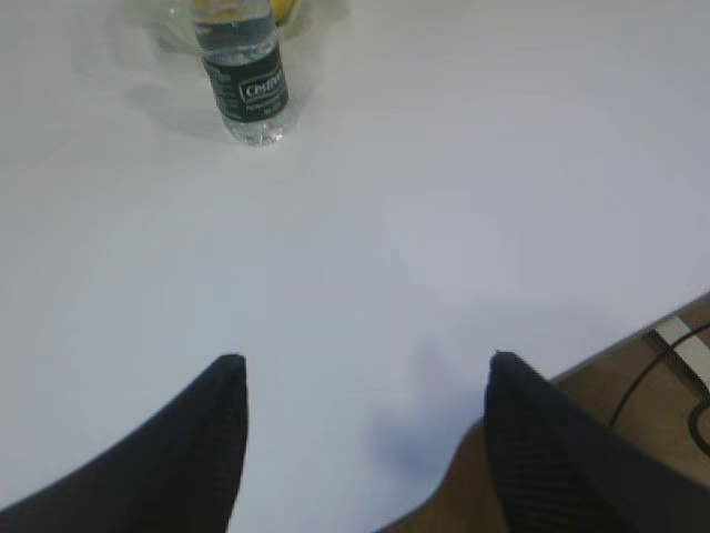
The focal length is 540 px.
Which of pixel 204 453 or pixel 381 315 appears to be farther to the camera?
pixel 381 315

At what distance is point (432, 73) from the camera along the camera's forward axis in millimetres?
512

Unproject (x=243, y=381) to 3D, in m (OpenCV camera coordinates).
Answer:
(-0.024, 0.029, 0.119)

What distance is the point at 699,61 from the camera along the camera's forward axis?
50.1 centimetres

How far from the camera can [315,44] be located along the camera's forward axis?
546 millimetres

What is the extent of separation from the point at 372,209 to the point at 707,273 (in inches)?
9.33

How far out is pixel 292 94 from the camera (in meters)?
0.506

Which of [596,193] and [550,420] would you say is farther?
[596,193]

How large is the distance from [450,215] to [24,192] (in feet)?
1.139

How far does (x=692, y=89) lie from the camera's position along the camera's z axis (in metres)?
0.481

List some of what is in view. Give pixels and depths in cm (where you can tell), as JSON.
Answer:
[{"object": "water bottle", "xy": [243, 73]}, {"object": "desk", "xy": [443, 223], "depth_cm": 41.2}]

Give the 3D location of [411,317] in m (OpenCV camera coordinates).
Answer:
(0.038, 0.046, 0.369)

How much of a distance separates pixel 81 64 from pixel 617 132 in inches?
19.85

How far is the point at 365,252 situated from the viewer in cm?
40.1

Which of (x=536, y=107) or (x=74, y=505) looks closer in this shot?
(x=74, y=505)

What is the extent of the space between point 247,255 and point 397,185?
13.0 centimetres

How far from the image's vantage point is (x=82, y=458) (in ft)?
1.079

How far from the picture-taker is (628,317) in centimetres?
36.1
